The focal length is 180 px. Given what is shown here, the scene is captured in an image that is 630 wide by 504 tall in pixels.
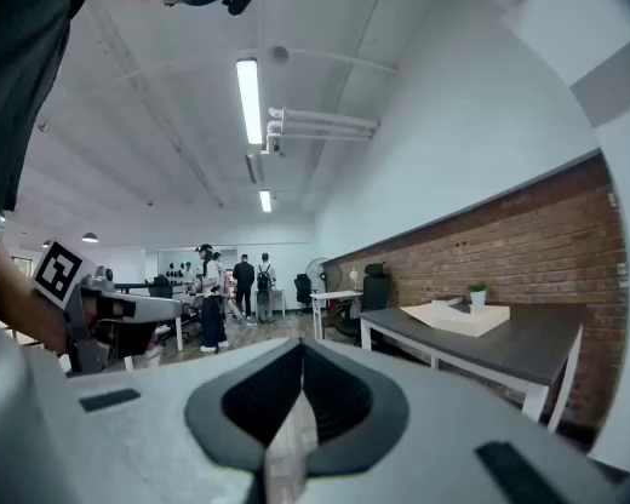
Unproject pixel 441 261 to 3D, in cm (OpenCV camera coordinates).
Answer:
(113.6, 8.1, 147.0)

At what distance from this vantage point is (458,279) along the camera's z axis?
50.64 inches

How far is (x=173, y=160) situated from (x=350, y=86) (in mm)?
3538

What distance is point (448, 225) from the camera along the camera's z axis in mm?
1373

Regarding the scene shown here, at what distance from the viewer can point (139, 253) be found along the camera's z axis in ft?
15.207

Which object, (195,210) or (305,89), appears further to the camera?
(195,210)

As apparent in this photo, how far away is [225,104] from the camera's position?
2018mm

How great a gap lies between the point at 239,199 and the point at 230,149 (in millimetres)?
2174

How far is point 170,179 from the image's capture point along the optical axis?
3.558 m

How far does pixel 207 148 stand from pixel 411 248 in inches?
145.20

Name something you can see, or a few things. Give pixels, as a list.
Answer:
- table [510,349]

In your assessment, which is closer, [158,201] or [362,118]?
[362,118]

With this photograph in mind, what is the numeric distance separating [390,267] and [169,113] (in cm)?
386.9

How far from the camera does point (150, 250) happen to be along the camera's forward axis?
474.9 centimetres

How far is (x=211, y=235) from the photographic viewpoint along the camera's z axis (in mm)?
5158

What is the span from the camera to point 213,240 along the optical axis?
5.157 meters

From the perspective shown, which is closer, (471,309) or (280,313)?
(471,309)

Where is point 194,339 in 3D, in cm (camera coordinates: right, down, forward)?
(-210.7, 155.3, 268.5)
